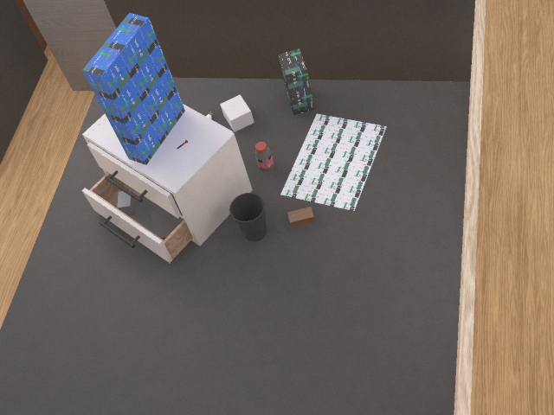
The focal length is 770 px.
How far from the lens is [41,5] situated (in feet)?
10.102

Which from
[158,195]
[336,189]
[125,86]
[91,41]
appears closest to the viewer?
[125,86]

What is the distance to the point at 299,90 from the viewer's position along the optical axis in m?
2.164

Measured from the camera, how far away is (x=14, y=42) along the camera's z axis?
3367mm

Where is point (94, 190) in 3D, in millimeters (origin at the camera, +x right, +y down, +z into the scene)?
(-496, -46, 2091)

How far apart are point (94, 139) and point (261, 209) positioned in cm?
46.7

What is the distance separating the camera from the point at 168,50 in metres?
2.627

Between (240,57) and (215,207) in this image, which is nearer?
(215,207)

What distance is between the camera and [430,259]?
1.901 metres

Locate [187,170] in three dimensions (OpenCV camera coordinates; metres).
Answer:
(-0.218, -0.090, 1.873)

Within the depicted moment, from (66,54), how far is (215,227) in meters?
1.613

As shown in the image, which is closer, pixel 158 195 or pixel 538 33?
pixel 158 195

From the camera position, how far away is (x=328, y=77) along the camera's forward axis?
8.533ft

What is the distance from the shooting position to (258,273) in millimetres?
1959

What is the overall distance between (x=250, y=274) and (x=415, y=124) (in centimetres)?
63.8

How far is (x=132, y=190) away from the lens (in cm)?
215.9

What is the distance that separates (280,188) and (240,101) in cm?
31.2
